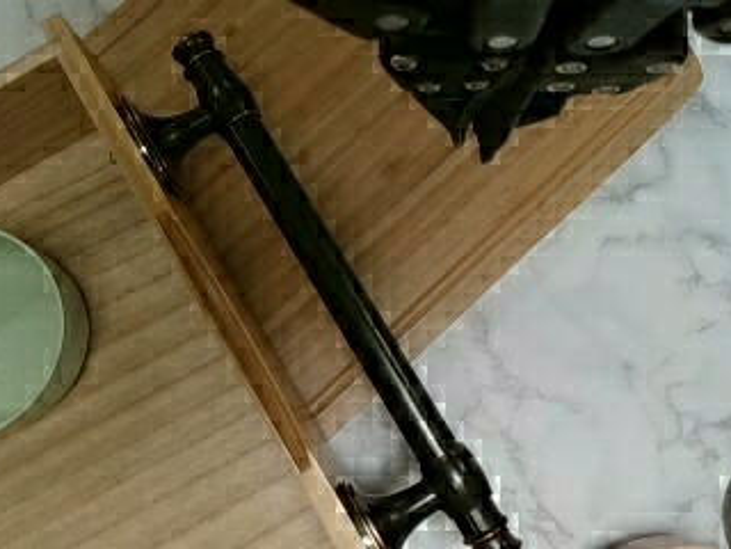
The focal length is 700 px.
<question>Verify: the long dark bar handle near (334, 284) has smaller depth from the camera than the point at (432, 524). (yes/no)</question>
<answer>Yes</answer>
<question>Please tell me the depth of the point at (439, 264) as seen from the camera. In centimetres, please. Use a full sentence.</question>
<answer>In camera coordinates, the point at (439, 264) has a depth of 43.5 centimetres.</answer>
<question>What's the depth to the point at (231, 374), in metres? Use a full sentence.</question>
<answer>From where the picture was taken, the point at (231, 374) is about 0.407 metres away.</answer>
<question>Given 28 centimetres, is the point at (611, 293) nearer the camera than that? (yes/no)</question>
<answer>No</answer>
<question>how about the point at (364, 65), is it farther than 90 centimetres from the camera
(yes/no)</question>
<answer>No</answer>
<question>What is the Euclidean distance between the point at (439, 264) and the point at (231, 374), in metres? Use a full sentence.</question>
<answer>In the real scene, the point at (439, 264) and the point at (231, 374) are separated by 0.142 metres, point to point.</answer>
